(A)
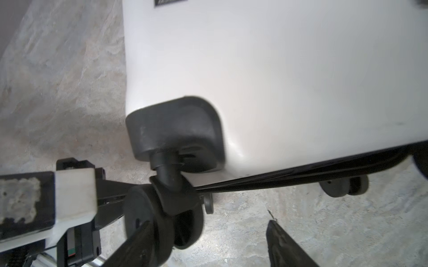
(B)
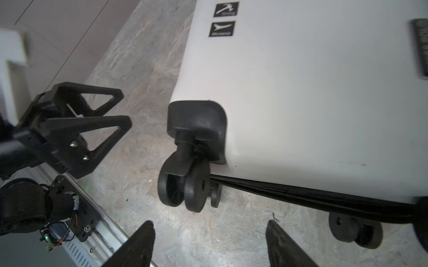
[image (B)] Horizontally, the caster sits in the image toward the right.
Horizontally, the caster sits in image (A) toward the right.
